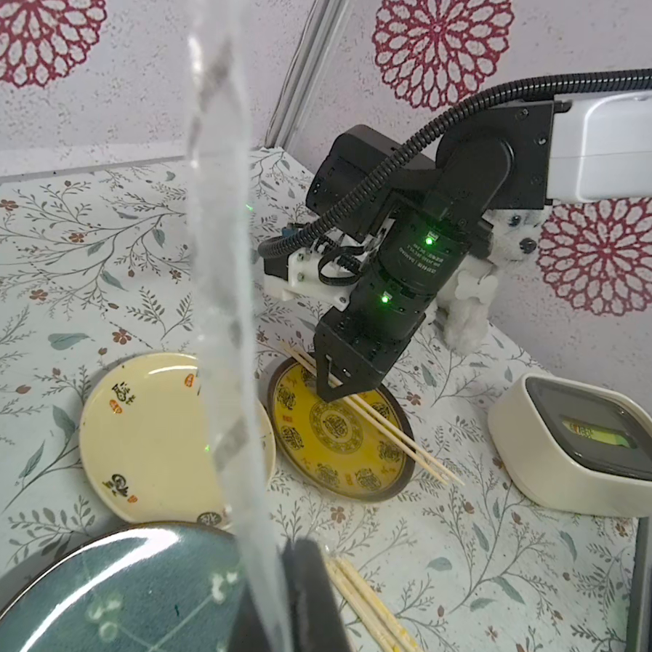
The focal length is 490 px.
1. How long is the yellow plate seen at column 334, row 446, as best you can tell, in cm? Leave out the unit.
13.7
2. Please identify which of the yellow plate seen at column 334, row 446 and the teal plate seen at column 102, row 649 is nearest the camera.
teal plate
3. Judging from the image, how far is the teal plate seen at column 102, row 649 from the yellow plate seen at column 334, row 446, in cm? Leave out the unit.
23.0
